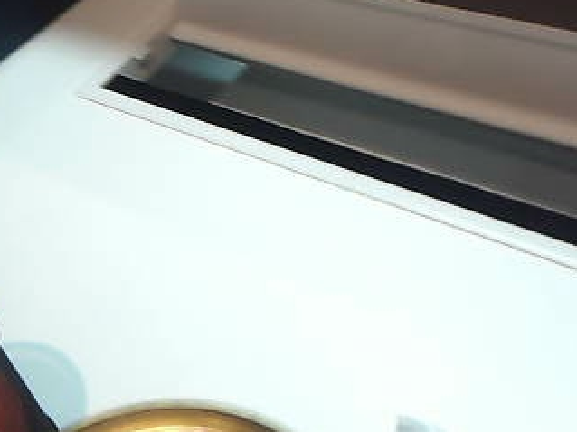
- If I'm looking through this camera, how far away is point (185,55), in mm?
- Approximately 591 millimetres.
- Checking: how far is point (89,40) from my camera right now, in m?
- Maybe 0.620 metres.
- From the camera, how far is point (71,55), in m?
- 0.612 metres.
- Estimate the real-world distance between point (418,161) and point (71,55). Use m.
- About 0.288 metres.
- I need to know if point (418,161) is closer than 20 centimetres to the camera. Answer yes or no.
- No.
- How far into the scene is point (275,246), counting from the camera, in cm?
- Estimated at 45.4 centimetres.
